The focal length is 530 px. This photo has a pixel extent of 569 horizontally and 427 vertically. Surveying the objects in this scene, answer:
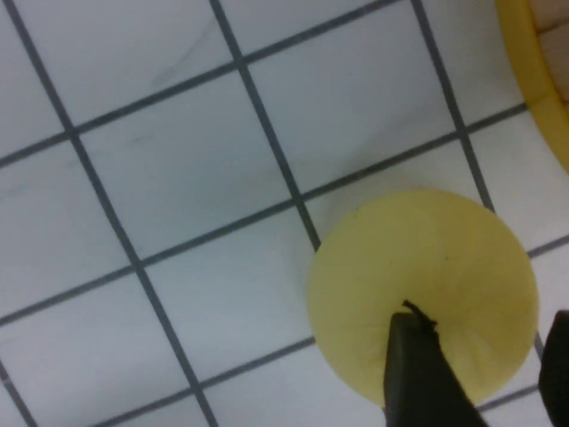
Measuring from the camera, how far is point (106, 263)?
0.494 feet

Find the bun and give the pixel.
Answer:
(407,249)

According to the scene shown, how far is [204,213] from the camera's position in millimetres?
149

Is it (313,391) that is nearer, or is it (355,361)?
(355,361)

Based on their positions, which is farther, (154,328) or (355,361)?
(154,328)

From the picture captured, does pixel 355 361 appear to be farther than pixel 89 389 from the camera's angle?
No

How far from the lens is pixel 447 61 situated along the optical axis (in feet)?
0.480

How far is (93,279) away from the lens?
0.496 feet

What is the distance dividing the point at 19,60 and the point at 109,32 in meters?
0.025

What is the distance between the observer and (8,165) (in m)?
0.146

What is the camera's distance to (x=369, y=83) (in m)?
0.146

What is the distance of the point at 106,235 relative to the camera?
0.491 feet

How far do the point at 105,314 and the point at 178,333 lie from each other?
0.84 inches

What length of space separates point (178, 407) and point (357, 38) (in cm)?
11.6

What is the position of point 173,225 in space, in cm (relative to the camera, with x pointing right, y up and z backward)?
(-3.1, -0.3, -15.0)

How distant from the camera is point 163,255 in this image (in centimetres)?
15.1

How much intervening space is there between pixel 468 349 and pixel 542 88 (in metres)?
0.066

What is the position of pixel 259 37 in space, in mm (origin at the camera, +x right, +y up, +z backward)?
(-7, 47, -143)
